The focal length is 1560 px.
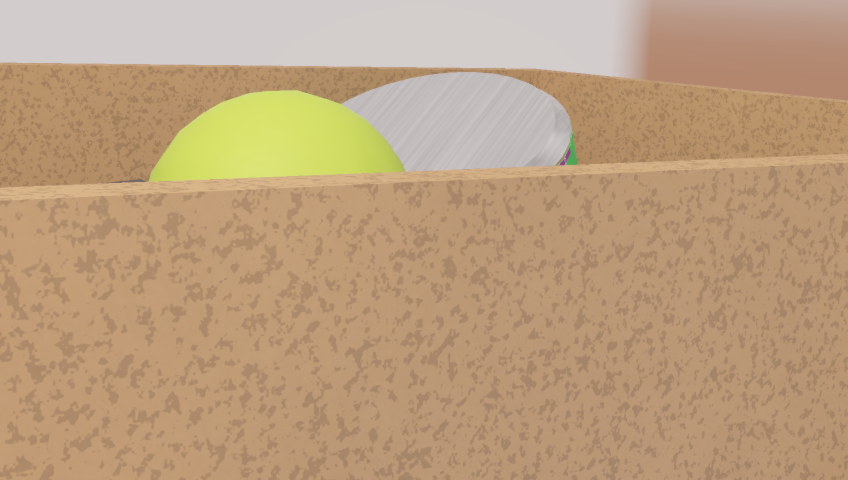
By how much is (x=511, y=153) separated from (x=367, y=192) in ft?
0.731

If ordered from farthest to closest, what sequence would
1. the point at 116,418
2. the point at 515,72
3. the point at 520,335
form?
the point at 515,72, the point at 520,335, the point at 116,418

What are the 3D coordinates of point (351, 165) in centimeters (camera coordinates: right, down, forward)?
(-1.5, -1.5, 32.2)

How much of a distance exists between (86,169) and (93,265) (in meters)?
0.277

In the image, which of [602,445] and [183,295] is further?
[602,445]

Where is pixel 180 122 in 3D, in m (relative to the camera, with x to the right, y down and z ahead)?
(-0.073, -0.035, 0.470)

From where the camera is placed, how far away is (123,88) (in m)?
0.457

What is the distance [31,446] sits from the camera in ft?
0.601

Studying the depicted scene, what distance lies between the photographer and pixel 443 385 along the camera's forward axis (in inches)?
8.68

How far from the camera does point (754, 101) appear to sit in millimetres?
474

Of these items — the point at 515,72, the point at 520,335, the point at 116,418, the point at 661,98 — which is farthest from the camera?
the point at 515,72

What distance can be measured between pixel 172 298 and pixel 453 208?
0.146ft

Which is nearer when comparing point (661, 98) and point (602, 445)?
point (602, 445)

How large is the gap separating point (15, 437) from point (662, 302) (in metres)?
0.107

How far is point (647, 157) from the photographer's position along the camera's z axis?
51.1cm

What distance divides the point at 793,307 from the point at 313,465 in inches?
3.87

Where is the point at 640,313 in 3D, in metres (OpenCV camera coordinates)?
(0.034, 0.011, 0.243)

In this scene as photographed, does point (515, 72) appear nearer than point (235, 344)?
No

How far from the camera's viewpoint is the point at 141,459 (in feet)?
0.631

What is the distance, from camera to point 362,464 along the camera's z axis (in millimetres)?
214

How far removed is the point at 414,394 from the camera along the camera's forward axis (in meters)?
0.218

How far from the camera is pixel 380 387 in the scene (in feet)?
0.701
